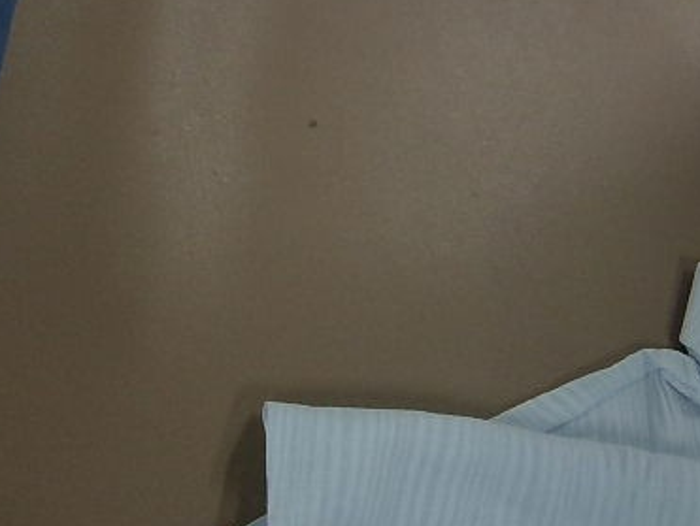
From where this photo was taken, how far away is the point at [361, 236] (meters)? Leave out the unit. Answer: 0.333
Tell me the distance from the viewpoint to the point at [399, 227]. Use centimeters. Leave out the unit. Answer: 33.9
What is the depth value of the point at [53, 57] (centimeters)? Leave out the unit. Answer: 31.8
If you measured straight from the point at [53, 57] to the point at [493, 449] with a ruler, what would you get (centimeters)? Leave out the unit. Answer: 21.4
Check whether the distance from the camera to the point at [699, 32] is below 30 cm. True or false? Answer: false
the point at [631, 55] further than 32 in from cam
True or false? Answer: false
